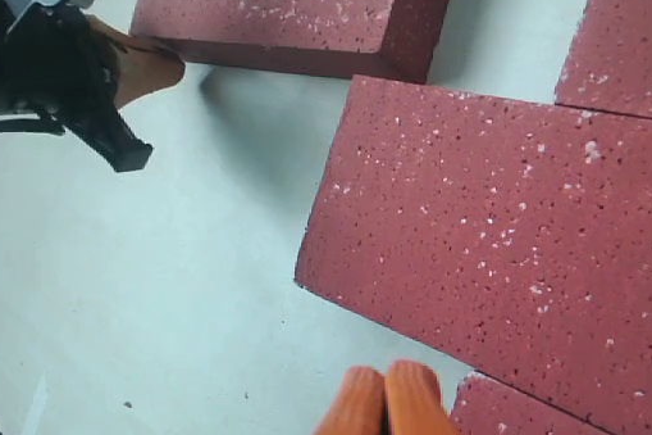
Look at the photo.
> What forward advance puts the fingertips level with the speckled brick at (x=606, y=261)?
12.7 centimeters
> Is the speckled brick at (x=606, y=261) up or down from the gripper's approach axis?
Down
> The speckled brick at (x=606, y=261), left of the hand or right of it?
Right
